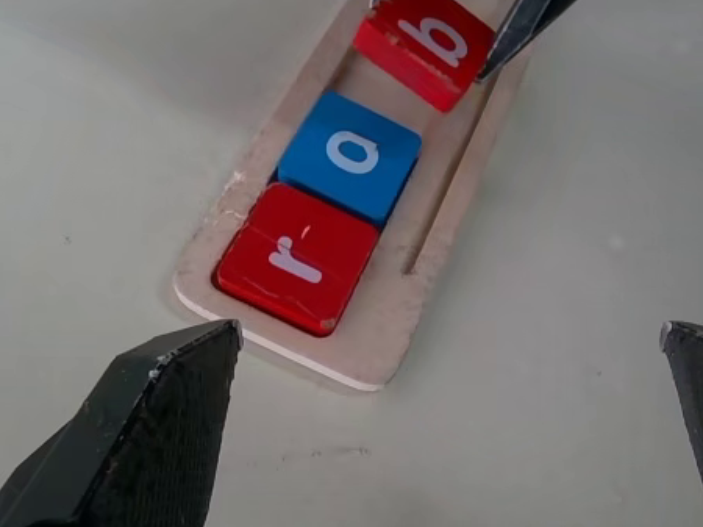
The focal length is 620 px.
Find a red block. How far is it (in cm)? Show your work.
Position in the image: (419, 36)
Edge pixels: (378, 4), (475, 77)
Size in the image = sqrt((475 - 378)^2 + (77 - 4)^2) = 121 px
Real size: about 3.2 cm
Distance = focal length * real size / size in the image = 620 * 3.2 / 121 = 16.4 cm
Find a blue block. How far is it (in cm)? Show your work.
Position in the image: (350, 155)
Edge pixels: (298, 131), (403, 184)
Size in the image = sqrt((403 - 298)^2 + (184 - 131)^2) = 118 px
Real size: about 3.2 cm
Distance = focal length * real size / size in the image = 620 * 3.2 / 118 = 16.8 cm
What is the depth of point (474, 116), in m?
0.189
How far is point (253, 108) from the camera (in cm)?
17.4
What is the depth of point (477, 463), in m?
0.152
